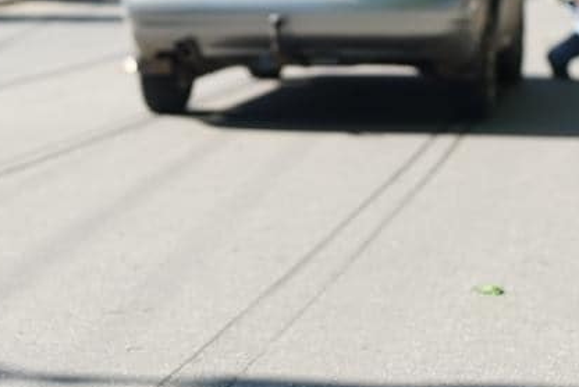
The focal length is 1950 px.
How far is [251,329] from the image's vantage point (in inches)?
221

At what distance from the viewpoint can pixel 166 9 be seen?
10.2 metres

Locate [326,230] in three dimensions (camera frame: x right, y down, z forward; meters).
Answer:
(0.14, 0.14, 7.37)

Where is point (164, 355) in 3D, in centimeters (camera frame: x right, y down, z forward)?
(-34, 44, 527)

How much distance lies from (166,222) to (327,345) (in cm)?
220

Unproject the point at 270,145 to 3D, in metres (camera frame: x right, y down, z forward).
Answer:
(-0.10, -0.24, 9.96)

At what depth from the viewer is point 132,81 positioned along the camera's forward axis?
14.1 m

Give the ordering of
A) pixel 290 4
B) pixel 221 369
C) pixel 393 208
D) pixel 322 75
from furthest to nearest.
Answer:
pixel 322 75
pixel 290 4
pixel 393 208
pixel 221 369

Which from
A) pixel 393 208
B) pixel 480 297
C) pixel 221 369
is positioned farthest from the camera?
pixel 393 208

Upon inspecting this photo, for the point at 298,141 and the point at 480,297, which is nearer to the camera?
the point at 480,297

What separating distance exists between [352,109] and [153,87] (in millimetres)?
1356

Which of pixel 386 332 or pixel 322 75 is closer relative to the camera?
pixel 386 332

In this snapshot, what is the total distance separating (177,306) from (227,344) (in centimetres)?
53

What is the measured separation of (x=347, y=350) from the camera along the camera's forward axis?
5.35m

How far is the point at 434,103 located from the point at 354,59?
2126mm

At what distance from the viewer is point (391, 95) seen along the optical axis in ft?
42.1

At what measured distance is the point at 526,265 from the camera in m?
6.65

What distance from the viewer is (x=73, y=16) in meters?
26.0

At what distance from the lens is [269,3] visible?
10.1 meters

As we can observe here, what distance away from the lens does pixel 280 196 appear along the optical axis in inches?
322

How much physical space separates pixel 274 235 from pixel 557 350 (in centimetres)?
204

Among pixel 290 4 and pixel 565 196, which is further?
pixel 290 4

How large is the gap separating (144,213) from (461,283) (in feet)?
5.86
